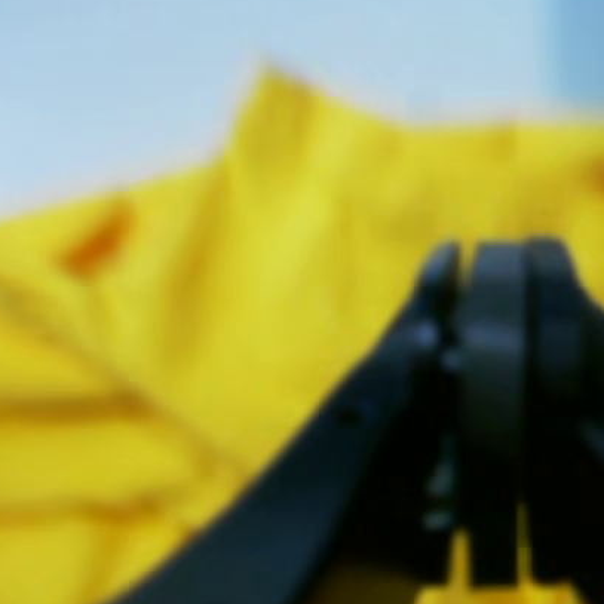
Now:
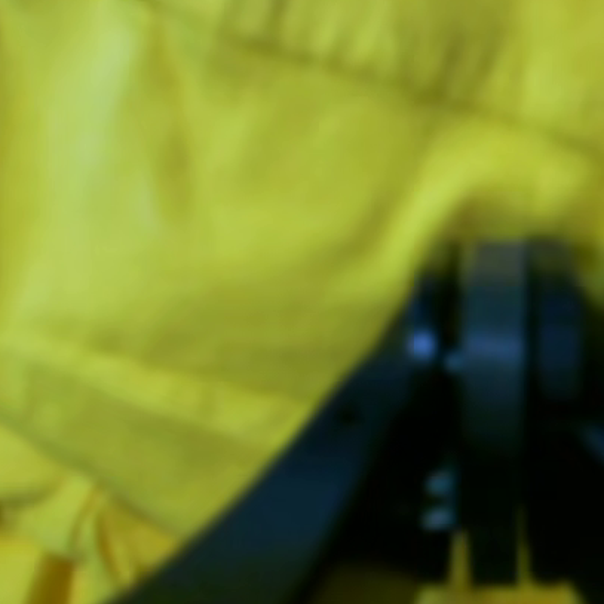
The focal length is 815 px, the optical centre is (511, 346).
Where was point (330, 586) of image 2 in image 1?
on the gripper
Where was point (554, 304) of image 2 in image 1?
on the gripper
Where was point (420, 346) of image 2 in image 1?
on the gripper
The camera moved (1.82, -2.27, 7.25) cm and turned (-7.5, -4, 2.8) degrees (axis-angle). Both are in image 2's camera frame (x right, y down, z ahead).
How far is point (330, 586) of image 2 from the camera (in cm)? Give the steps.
Match in image 1: it moves with the camera, so can't triangulate
Depth ≈ 6.8 cm
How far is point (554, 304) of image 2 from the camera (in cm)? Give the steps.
Match in image 1: it moves with the camera, so can't triangulate
Depth ≈ 9.4 cm
